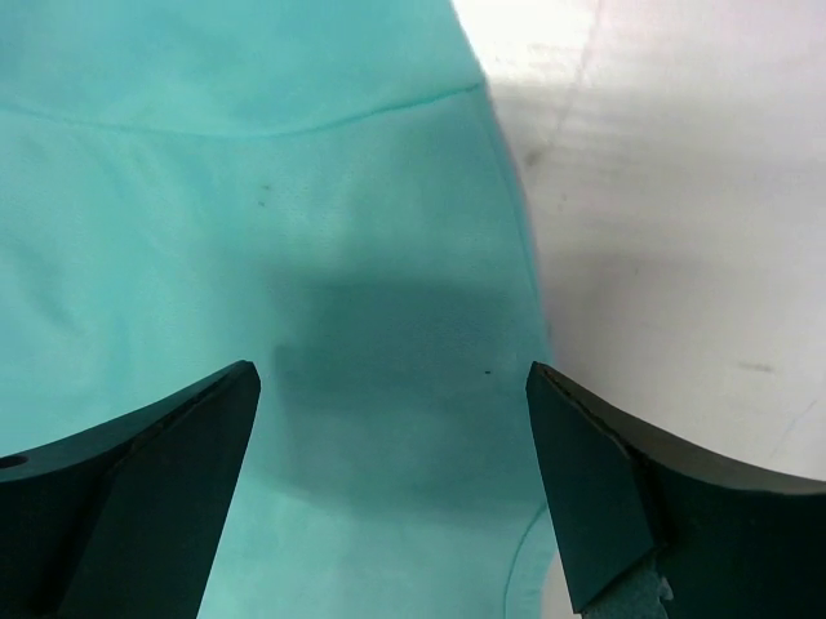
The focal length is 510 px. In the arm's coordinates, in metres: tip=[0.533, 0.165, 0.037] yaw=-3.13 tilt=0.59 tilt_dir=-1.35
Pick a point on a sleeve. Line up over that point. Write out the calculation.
Sleeve: pixel (323, 258)
Spot straight below the gripper: (404, 345)
Gap right in the picture ≈ -0.026 m
Gap up in the picture ≈ 0.029 m
Picture right, in the arm's axes = (cos(yaw), sin(yaw)) = (cos(-3.13), sin(-3.13)) = (-1.000, -0.012)
Picture up, in the arm's axes = (-sin(yaw), cos(yaw)) = (0.012, -1.000)
Move = gap right · picture right + gap up · picture up = -0.026 · (-1.000, -0.012) + 0.029 · (0.012, -1.000) = (0.026, -0.029) m
New position = tip + move = (0.533, 0.165) + (0.026, -0.029) = (0.559, 0.136) m
Length of the move = √(0.026² + (-0.029)²) = 0.039 m
Lined up before moving (within 0.02 m)? 0.039 ≥ 0.02, so no
